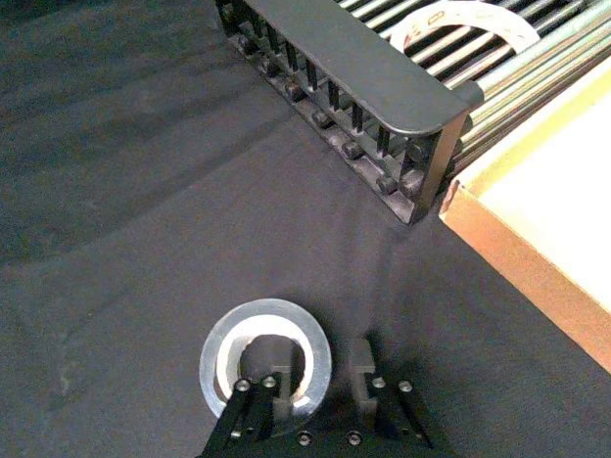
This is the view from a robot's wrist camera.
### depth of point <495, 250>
Approximately 191 millimeters.

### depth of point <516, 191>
Approximately 216 millimeters.

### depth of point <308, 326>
Approximately 177 millimeters.

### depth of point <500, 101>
Approximately 175 millimeters.

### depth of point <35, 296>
Approximately 221 millimeters.

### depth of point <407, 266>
Approximately 204 millimeters.

